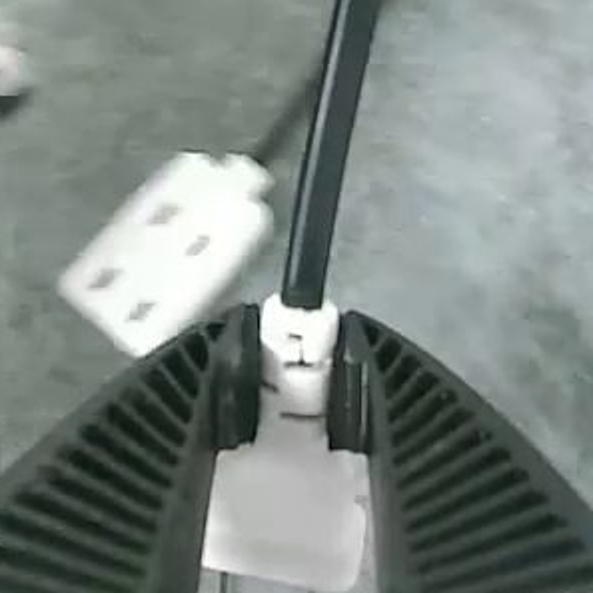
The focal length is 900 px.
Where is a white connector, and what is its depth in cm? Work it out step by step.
Pixel: (152, 272)
Edge pixels: (103, 330), (251, 160)
Size in the image = √((251 − 103)² + (330 − 160)²) = 225 px
Physical size ≈ 6.2 cm
Depth = focal length × physical size / size in the image = 900 × 6.2 / 225 = 24.8 cm
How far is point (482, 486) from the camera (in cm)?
9.4
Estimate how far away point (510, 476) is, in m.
0.097
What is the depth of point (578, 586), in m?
0.081
